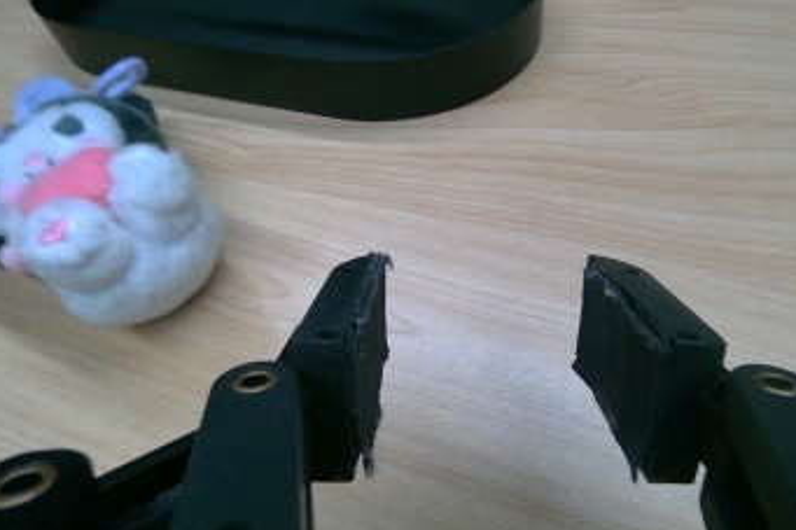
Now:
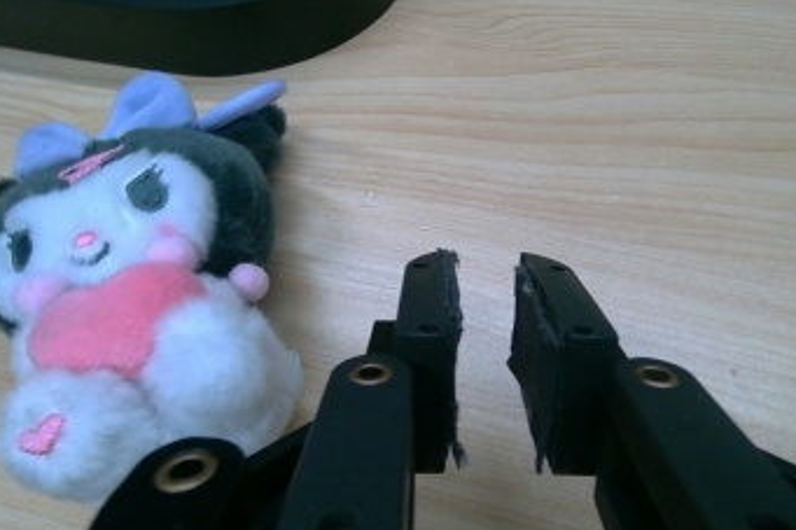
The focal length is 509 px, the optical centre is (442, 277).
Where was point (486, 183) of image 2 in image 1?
[638, 229]
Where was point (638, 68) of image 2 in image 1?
[779, 128]
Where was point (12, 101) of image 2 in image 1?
[193, 137]
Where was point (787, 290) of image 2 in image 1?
out of view
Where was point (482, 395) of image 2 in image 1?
hidden
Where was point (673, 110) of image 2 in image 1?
out of view
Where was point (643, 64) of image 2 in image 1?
[783, 123]
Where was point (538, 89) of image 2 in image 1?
[680, 144]
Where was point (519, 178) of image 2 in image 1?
[670, 226]
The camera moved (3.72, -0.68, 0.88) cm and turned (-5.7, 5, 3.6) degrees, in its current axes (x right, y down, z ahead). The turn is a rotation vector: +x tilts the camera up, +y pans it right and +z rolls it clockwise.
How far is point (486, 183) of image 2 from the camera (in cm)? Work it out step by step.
Match in image 1: (638, 229)
Lens distortion: small
Without the rotation = (638, 229) rotated by (5.7, -5, -3.6) degrees = (586, 169)
Parallax in x = 586 − 486 = 100 px
Pixels from centre = 586 − 442 = 144 px
Depth = (focal length × move right − pixels from centre × move ahead) ÷ parallax = (509 × 3.72 − 144 × 0.88) ÷ 100 = (1893.48 − 126.72) ÷ 100 = 1766.76 ÷ 100 = 17.7 cm
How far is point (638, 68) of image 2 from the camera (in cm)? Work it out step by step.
Match in image 1: (779, 128)
Lens distortion: small
Without the rotation = (779, 128) rotated by (5.7, -5, -3.6) degrees = (718, 61)
Parallax in x = 718 − 638 = 80 px
Pixels from centre = 718 − 442 = 276 px
Depth = (focal length × move right − pixels from centre × move ahead) ÷ parallax = (509 × 3.72 − 276 × 0.88) ÷ 80 = (1893.48 − 242.88) ÷ 80 = 1650.6 ÷ 80 = 20.6 cm
